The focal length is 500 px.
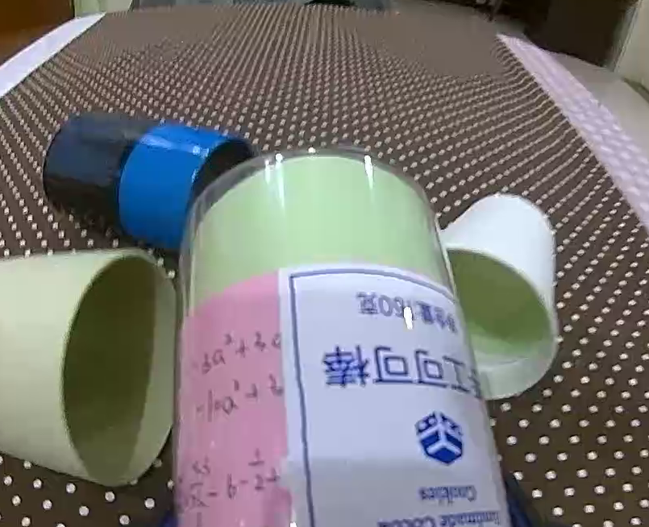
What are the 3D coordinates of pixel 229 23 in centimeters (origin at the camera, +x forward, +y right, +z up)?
(59.8, -12.5, 32.2)

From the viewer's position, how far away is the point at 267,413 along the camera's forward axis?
7.5cm

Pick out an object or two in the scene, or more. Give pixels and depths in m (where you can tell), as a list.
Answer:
- white cup (509, 292): 0.183 m
- pale green cup (33, 365): 0.120 m
- blue cup (146, 176): 0.220 m
- brown dotted tablecloth (380, 83): 0.459 m
- clear glass cup (339, 462)

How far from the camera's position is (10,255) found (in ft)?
0.846

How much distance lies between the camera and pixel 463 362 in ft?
0.292

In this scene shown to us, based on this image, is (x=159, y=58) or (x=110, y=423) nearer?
(x=110, y=423)

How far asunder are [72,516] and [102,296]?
0.086 meters

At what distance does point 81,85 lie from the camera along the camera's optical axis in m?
0.444

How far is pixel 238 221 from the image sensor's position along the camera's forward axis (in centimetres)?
9.9

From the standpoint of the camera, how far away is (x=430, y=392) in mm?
78

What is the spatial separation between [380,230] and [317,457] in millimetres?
45

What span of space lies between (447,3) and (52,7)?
4212 mm

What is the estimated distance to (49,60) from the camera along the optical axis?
52.0cm

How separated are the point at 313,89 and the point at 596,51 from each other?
155.46 inches

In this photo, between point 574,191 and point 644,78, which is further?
point 644,78

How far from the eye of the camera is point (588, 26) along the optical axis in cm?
320.0

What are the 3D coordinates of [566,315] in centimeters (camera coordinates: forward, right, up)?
(25.0, 13.3, -2.5)

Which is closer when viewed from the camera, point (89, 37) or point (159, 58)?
point (159, 58)
